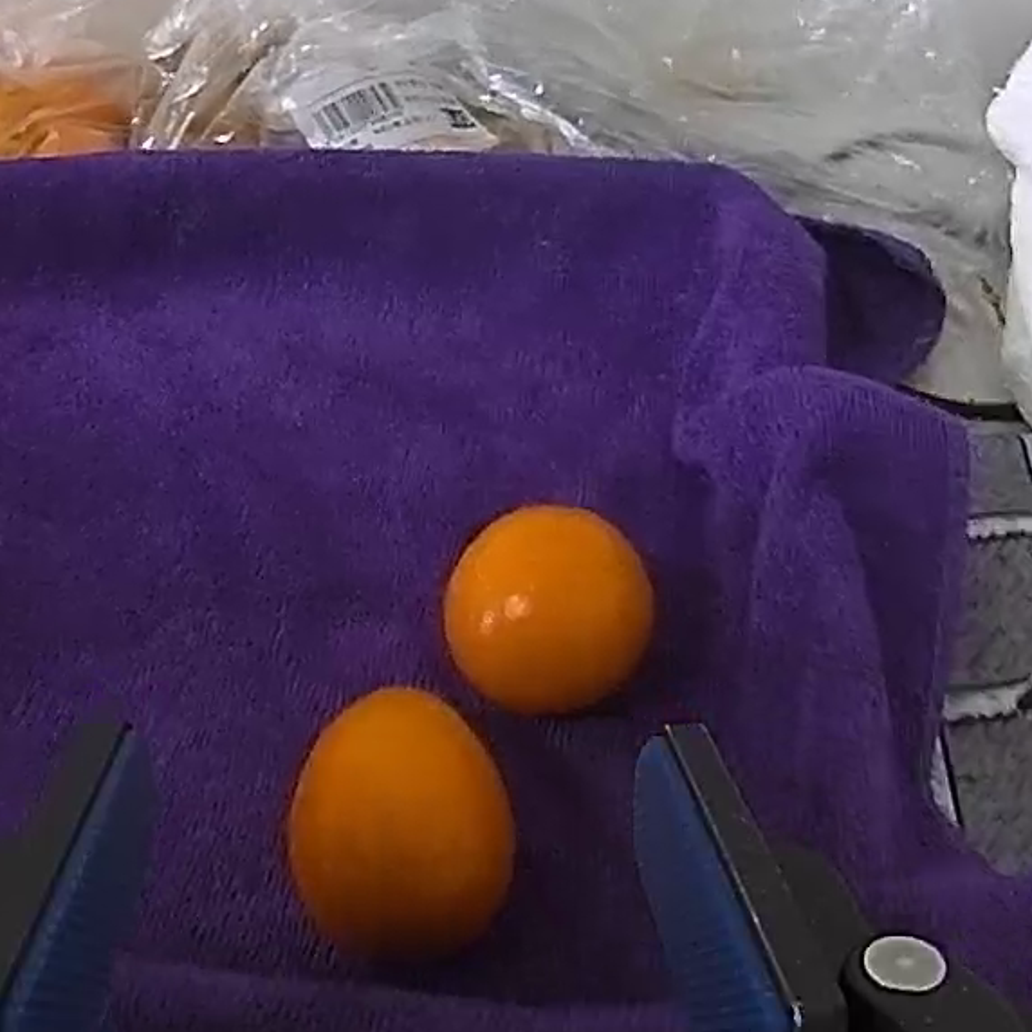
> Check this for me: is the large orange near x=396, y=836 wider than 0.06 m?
No
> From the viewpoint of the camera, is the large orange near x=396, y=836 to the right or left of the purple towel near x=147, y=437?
right
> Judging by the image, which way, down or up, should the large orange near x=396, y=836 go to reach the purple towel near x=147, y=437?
up
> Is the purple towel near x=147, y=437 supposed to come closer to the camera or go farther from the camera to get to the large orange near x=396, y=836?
closer
